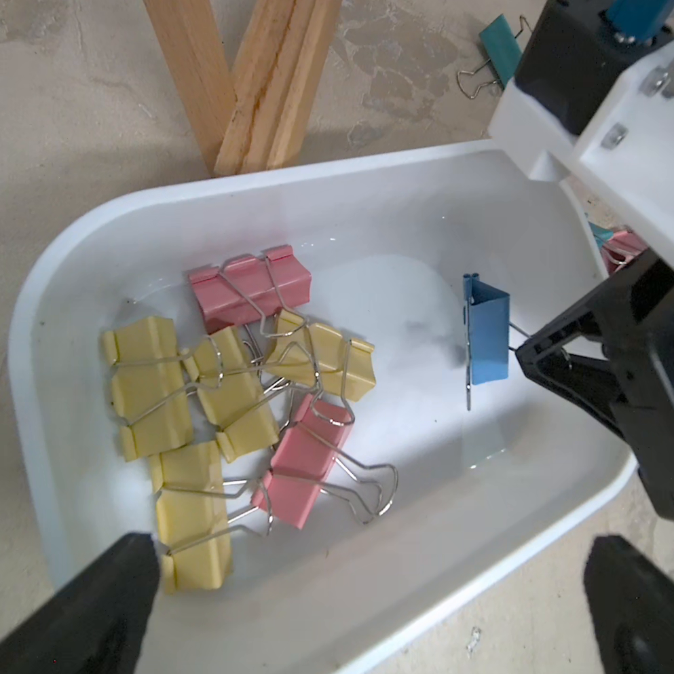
Compare the white storage box at [417, 453] and the blue binder clip at [488, 338]: which is nearer the fingertips? The white storage box.
